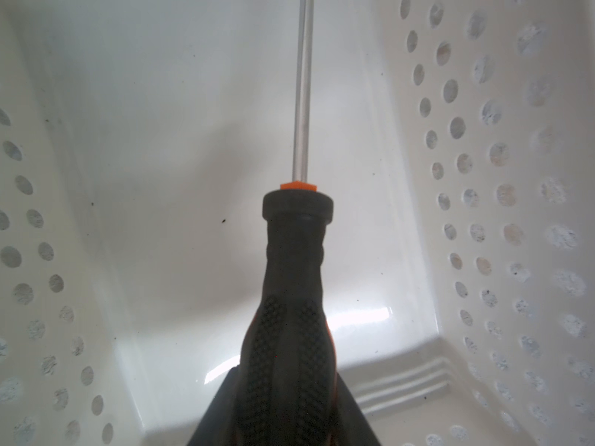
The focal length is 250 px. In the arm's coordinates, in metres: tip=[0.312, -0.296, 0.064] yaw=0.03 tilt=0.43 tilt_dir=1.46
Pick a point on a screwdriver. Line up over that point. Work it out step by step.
Screwdriver: pixel (284, 400)
Where the gripper would land: (281, 373)
Gap right in the picture ≈ -0.001 m
Gap up in the picture ≈ 0.008 m (measured parallel to the ground, though from here the point appears below the landing spot)
Picture right, in the arm's axes = (cos(yaw), sin(yaw)) = (cos(0.03), sin(0.03)) = (1.000, 0.030)
Picture up, in the arm's axes = (-sin(yaw), cos(yaw)) = (-0.030, 1.000)
Move = gap right × picture right + gap up × picture up = -0.001 × (1.000, 0.030) + 0.008 × (-0.030, 1.000) = (-0.001, 0.008) m
New position = tip + move = (0.312, -0.296) + (-0.001, 0.008) = (0.311, -0.288) m
Distance to move = √((-0.001)² + 0.008²) = 0.008 m
Already lined up (within 0.02 m)? 0.008 < 0.02, so yes
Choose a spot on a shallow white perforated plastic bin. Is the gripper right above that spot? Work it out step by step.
Shallow white perforated plastic bin: pixel (113, 121)
Where the gripper would land: (281, 373)
Gap right in the picture ≈ -0.084 m
Gap up in the picture ≈ 0.103 m
Picture right, in the arm's axes = (cos(yaw), sin(yaw)) = (cos(0.03), sin(0.03)) = (1.000, 0.030)
Picture up, in the arm's axes = (-sin(yaw), cos(yaw)) = (-0.030, 1.000)
Move = gap right × picture right + gap up × picture up = -0.084 × (1.000, 0.030) + 0.103 × (-0.030, 1.000) = (-0.087, 0.100) m
New position = tip + move = (0.312, -0.296) + (-0.087, 0.100) = (0.225, -0.196) m
Distance to move = √((-0.087)² + 0.100²) = 0.133 m
Lined up (within 0.02 m)? 0.133 ≥ 0.02, so no
